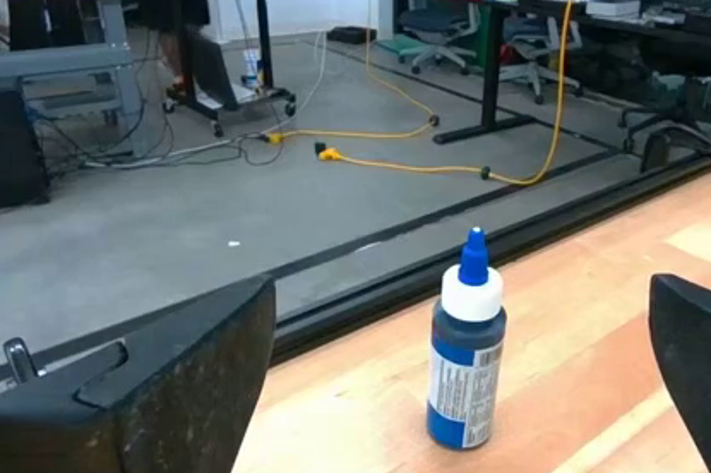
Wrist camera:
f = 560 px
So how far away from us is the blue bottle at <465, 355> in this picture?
24.9cm
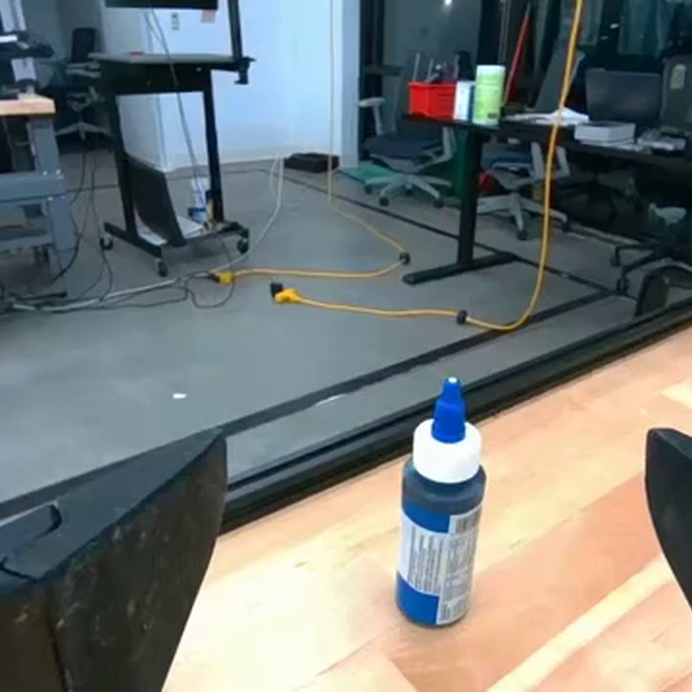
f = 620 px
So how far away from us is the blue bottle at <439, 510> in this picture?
24.8cm
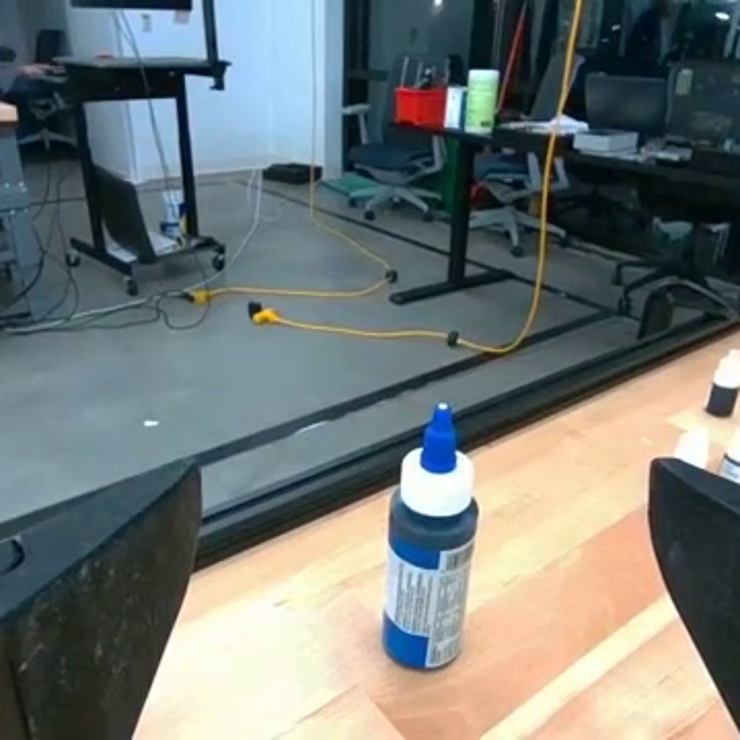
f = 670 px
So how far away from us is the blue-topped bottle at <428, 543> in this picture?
24.8cm
